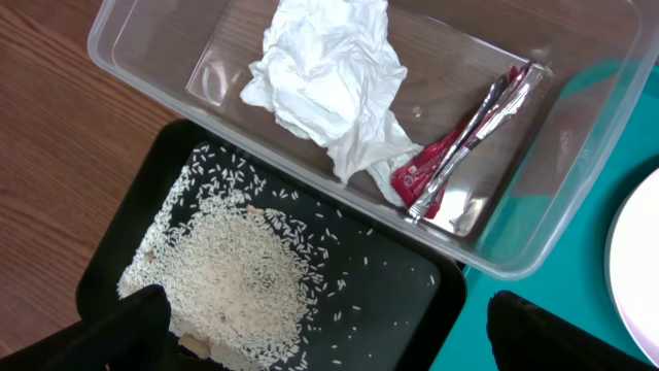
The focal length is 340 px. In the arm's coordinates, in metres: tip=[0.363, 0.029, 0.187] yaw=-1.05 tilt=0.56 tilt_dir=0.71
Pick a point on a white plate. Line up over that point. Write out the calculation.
White plate: pixel (638, 270)
Going straight down, the gripper lands at: (355, 248)
Offset right in the image ≈ 0.212 m
Offset up in the image ≈ -0.011 m
Image right, in the arm's axes = (cos(yaw), sin(yaw)) = (cos(-1.05), sin(-1.05)) = (0.498, -0.867)
Image up, in the arm's axes = (-sin(yaw), cos(yaw)) = (0.867, 0.498)
Move = offset right × image right + offset up × image up = 0.212 × (0.498, -0.867) + (-0.011) × (0.867, 0.498) = (0.096, -0.189) m
New position = tip + move = (0.363, 0.029) + (0.096, -0.189) = (0.459, -0.160) m
Length of the move = √(0.096² + (-0.189)²) = 0.212 m
Lined up before the move (within 0.02 m)? 0.212 ≥ 0.02, so no
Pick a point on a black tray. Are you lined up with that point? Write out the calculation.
Black tray: pixel (396, 283)
Going straight down, the gripper lands at: (355, 248)
Offset right in the image ≈ 0.036 m
Offset up in the image ≈ -0.028 m
Image right, in the arm's axes = (cos(yaw), sin(yaw)) = (cos(-1.05), sin(-1.05)) = (0.498, -0.867)
Image up, in the arm's axes = (-sin(yaw), cos(yaw)) = (0.867, 0.498)
Move = offset right × image right + offset up × image up = 0.036 × (0.498, -0.867) + (-0.028) × (0.867, 0.498) = (-0.006, -0.045) m
New position = tip + move = (0.363, 0.029) + (-0.006, -0.045) = (0.357, -0.016) m
Length of the move = √((-0.006)² + (-0.045)²) = 0.045 m
Lined up (within 0.02 m)? 0.045 ≥ 0.02, so no
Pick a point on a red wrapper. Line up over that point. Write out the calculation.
Red wrapper: pixel (458, 149)
Going straight down, the gripper lands at: (355, 248)
Offset right in the image ≈ 0.076 m
Offset up in the image ≈ 0.075 m
Image right, in the arm's axes = (cos(yaw), sin(yaw)) = (cos(-1.05), sin(-1.05)) = (0.498, -0.867)
Image up, in the arm's axes = (-sin(yaw), cos(yaw)) = (0.867, 0.498)
Move = offset right × image right + offset up × image up = 0.076 × (0.498, -0.867) + 0.075 × (0.867, 0.498) = (0.103, -0.029) m
New position = tip + move = (0.363, 0.029) + (0.103, -0.029) = (0.466, 0.000) m
Length of the move = √(0.103² + (-0.029)²) = 0.107 m
Lined up before the move (within 0.02 m)? 0.107 ≥ 0.02, so no
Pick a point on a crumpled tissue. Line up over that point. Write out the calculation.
Crumpled tissue: pixel (330, 82)
Going straight down, the gripper lands at: (355, 248)
Offset right in the image ≈ -0.020 m
Offset up in the image ≈ 0.132 m
Image right, in the arm's axes = (cos(yaw), sin(yaw)) = (cos(-1.05), sin(-1.05)) = (0.498, -0.867)
Image up, in the arm's axes = (-sin(yaw), cos(yaw)) = (0.867, 0.498)
Move = offset right × image right + offset up × image up = -0.020 × (0.498, -0.867) + 0.132 × (0.867, 0.498) = (0.104, 0.083) m
New position = tip + move = (0.363, 0.029) + (0.104, 0.083) = (0.467, 0.112) m
Length of the move = √(0.104² + 0.083²) = 0.133 m
Lined up before the move (within 0.02 m)? 0.133 ≥ 0.02, so no
